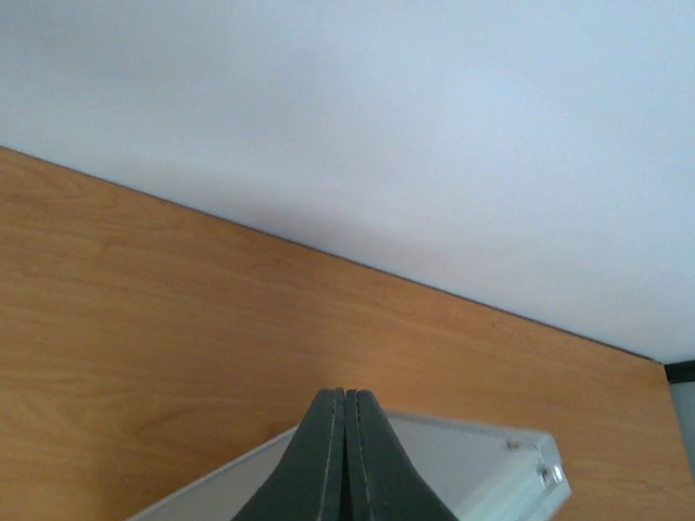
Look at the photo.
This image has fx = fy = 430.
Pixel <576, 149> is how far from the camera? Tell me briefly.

The camera is separated from pixel <576, 149> by 0.286 metres.

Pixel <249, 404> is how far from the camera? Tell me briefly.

The camera is separated from pixel <249, 404> by 0.378 metres.

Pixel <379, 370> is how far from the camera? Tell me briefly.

The camera is separated from pixel <379, 370> by 0.454 metres.

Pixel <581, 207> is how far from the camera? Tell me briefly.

The camera is separated from pixel <581, 207> by 0.349 metres.

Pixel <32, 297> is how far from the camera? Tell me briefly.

The camera is separated from pixel <32, 297> by 0.326 metres.

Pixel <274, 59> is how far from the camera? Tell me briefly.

The camera is separated from pixel <274, 59> by 0.247 metres.

